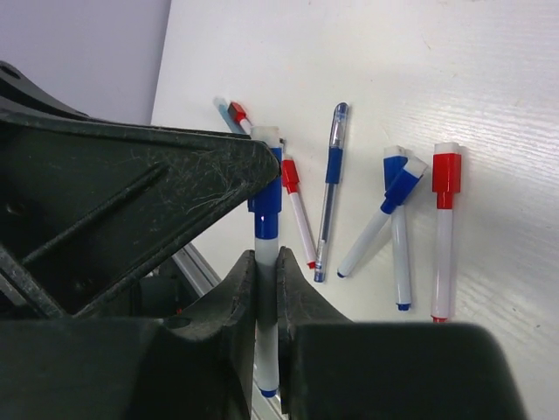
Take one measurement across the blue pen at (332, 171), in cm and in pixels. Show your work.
Real span: about 14.8 cm
Edges: (318, 282), (342, 102)
Span in the image = sqrt((342 - 318)^2 + (282 - 102)^2) = 182 px
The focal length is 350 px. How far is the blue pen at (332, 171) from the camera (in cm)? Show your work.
Depth = focal length * real span / span in the image = 350 * 14.8 / 182 = 28.5 cm
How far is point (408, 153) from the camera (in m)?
0.23
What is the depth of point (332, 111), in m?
0.29
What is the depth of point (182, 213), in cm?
11.1
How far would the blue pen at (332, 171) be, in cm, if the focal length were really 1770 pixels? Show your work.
Depth = focal length * real span / span in the image = 1770 * 14.8 / 182 = 143.9 cm
